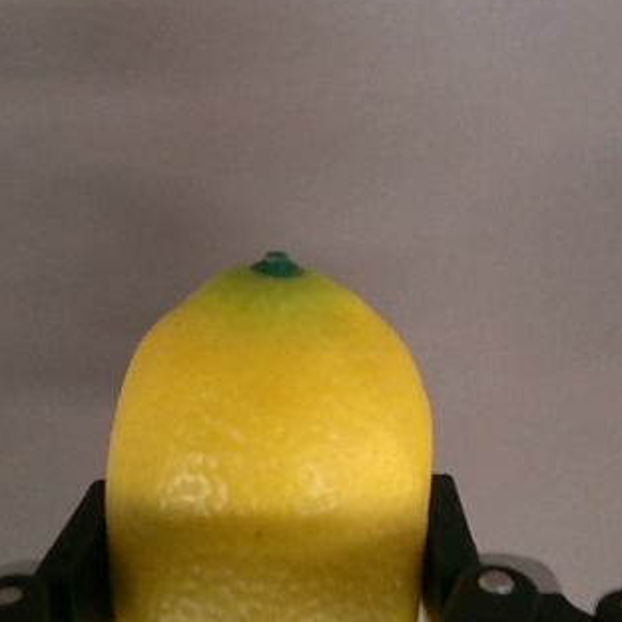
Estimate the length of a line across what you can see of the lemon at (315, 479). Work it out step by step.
Real size ≈ 5.9 cm
Edges: (108, 479), (429, 479)
Apparent size = 429 − 108 = 321 px
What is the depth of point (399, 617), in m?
0.135
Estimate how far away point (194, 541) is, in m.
0.128
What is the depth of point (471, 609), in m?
0.108
